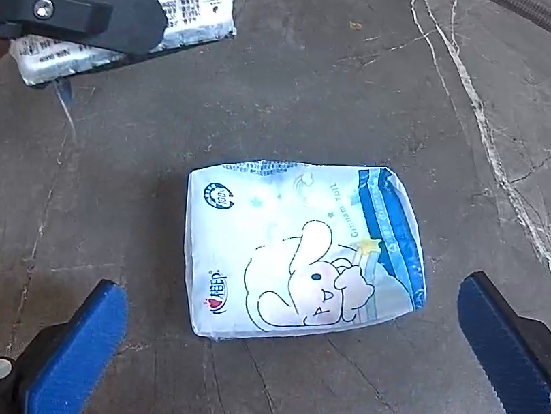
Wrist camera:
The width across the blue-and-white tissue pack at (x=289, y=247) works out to 8 cm.
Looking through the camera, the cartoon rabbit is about 12 cm away.
